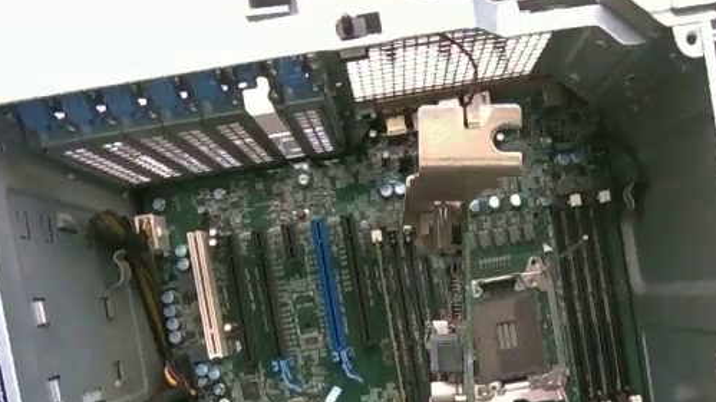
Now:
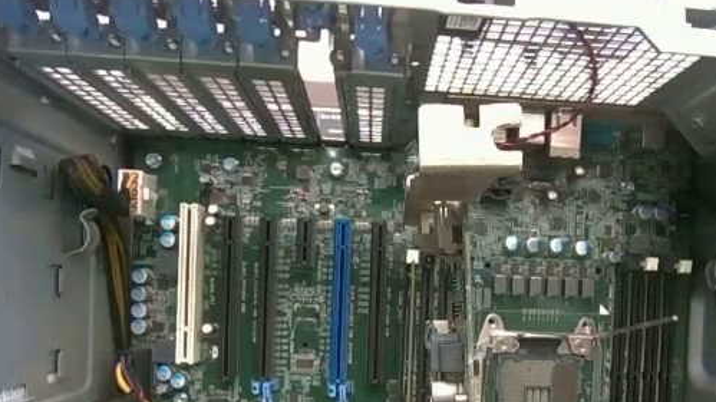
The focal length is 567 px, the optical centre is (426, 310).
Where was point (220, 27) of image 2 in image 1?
[183, 94]
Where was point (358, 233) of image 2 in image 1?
[331, 227]
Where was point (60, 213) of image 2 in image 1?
[99, 257]
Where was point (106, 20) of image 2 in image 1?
[104, 108]
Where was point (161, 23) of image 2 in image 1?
[142, 101]
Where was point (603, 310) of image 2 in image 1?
[547, 247]
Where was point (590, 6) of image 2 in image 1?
[437, 20]
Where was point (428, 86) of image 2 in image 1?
[357, 98]
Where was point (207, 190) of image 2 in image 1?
[205, 218]
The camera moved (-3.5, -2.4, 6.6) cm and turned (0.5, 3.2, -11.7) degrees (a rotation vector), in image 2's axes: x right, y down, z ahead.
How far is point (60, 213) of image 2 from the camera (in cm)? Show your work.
Same point in image 1: (99, 257)
Lens distortion: small
Corrected for the turn = (99, 257) rotated by (-0.5, -3.2, 11.7) degrees = (74, 190)
Parallax in y = 190 − 213 = -23 px
Pixels from centre = 190 − 310 = -120 px
Depth = (focal length × move down − pixels from centre × move ahead) ÷ parallax = (567 × (-2.4) − (-120) × 6.6) ÷ (-23) = (-1360.8 − (-792)) ÷ (-23) = -568.8 ÷ (-23) = 24.7 cm
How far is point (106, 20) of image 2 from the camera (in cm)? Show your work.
Same point in image 1: (104, 108)
Lens distortion: small
Corrected for the turn = (104, 108) rotated by (-0.5, -3.2, 11.7) degrees = (112, 41)
Parallax in y = 41 − 20 = 21 px
Pixels from centre = 41 − 310 = -269 px
Depth = (focal length × move down − pixels from centre × move ahead) ÷ parallax = (567 × (-2.4) − (-269) × 6.6) ÷ 21 = (-1360.8 − (-1775.4)) ÷ 21 = 414.6 ÷ 21 = 19.7 cm
